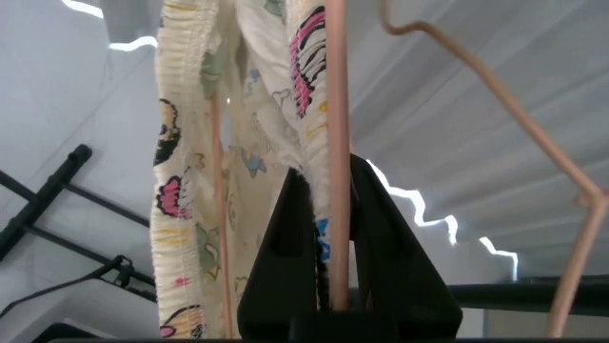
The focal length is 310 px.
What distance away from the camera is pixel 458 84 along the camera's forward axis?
799 mm

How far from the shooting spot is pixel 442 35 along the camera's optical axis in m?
0.705

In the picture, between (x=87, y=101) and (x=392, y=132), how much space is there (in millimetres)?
1048

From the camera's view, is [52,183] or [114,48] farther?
[114,48]

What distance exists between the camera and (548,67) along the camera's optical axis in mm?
686

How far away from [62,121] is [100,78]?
0.648ft

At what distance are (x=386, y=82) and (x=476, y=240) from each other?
1052mm

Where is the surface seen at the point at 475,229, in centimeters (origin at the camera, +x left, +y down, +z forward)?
(-81.0, 27.4, 141.4)

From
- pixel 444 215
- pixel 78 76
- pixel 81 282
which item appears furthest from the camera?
pixel 444 215

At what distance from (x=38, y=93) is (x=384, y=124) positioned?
1142 mm

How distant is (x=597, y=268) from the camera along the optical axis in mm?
1186

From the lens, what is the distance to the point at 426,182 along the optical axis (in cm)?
124.1

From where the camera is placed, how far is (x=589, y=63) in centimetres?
65.0

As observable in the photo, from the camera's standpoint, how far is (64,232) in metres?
0.889

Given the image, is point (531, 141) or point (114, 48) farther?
point (114, 48)

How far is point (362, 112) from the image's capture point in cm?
103.9

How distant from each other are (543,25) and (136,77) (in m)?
1.208

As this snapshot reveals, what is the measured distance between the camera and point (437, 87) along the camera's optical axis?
83.2cm

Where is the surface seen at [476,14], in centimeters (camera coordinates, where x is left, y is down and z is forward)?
(-37.2, -33.0, 64.4)

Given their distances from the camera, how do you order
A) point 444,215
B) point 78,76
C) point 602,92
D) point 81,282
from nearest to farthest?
point 602,92 → point 81,282 → point 78,76 → point 444,215

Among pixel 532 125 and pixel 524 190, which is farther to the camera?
pixel 524 190

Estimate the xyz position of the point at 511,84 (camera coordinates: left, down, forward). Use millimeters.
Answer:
(-523, -214, 754)

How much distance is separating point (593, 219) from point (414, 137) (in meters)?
0.691
